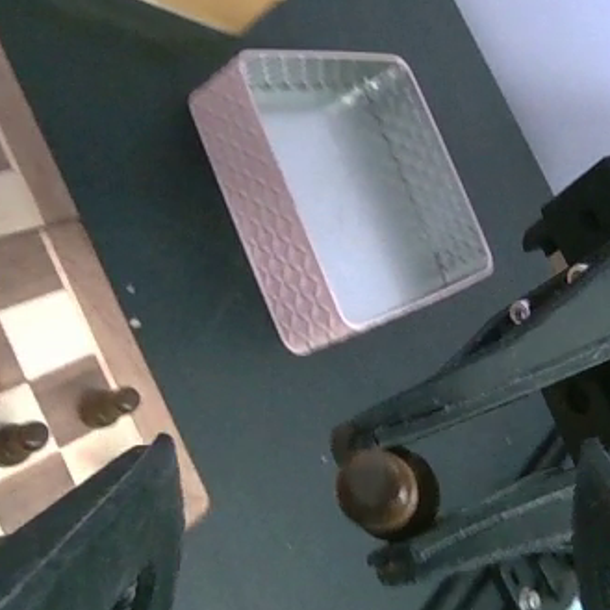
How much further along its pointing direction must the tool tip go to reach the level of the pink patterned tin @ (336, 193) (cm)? Approx. 40.0 centimetres.
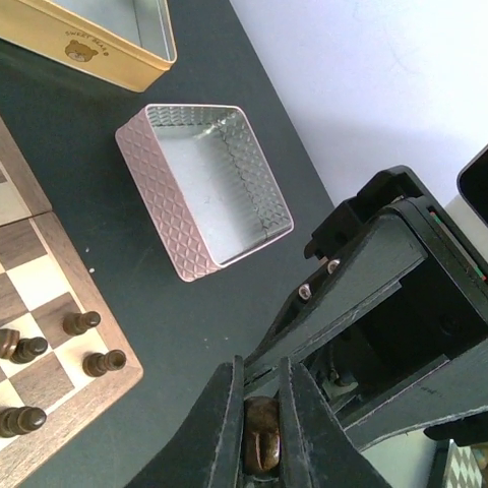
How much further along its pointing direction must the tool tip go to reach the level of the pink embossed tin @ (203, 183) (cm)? Approx. 39.1 centimetres.
